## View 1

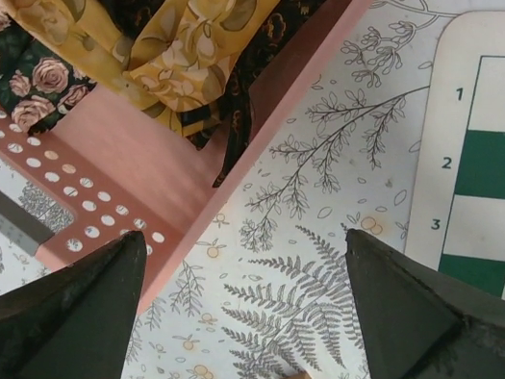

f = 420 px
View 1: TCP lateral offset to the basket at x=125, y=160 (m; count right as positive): -0.081
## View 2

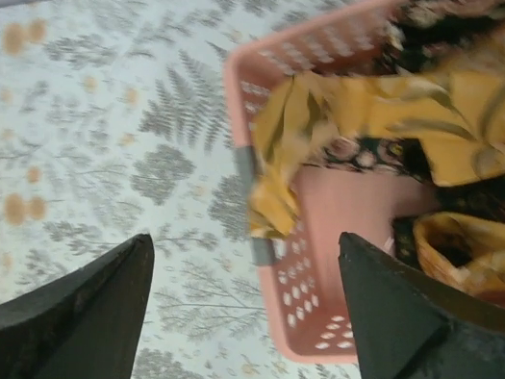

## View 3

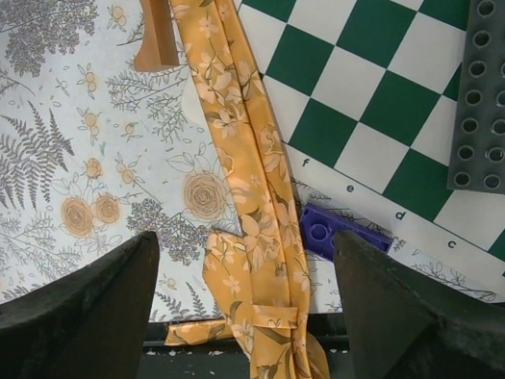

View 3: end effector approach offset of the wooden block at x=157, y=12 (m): 0.211
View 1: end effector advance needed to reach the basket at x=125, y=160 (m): 0.113
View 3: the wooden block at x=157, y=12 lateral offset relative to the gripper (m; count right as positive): -0.065
